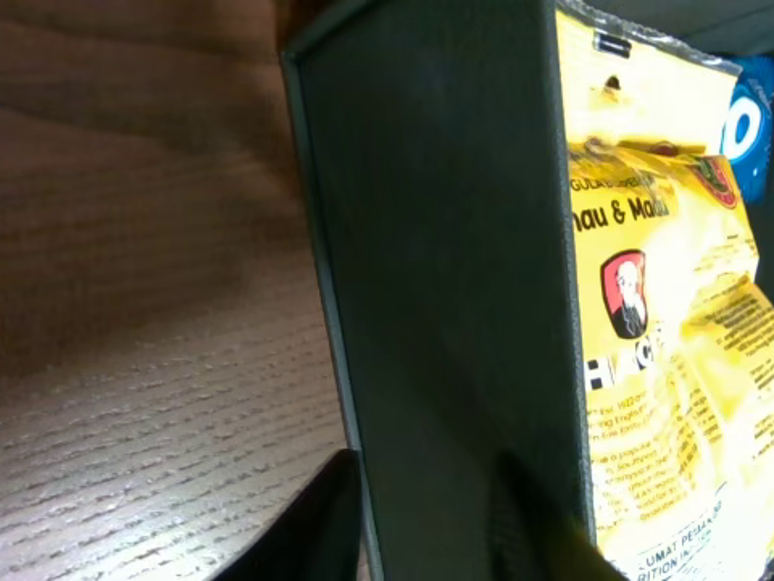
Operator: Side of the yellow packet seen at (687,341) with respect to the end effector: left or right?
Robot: right
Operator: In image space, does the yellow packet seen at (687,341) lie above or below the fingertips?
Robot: above
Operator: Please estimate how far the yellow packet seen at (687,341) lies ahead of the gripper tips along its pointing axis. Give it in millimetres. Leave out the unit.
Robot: 35
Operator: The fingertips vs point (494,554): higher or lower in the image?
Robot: higher
